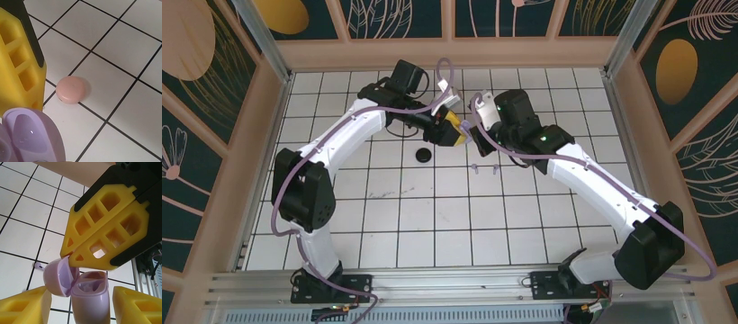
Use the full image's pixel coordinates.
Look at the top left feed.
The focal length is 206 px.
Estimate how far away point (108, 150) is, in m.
0.313
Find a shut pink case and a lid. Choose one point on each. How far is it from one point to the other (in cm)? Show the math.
Shut pink case: pixel (71, 90), depth ≈ 33.8 cm
Lid: pixel (29, 133), depth ≈ 8.6 cm
Offset in the image plane ≈ 4.9 cm
Depth offset = 33.8 - 8.6 = 25.2 cm
Straight-line distance = √(offset in the image plane² + depth offset²) = √(4.9² + 25.2²) = 25.7 cm
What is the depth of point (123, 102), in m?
0.344
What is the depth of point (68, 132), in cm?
32.8
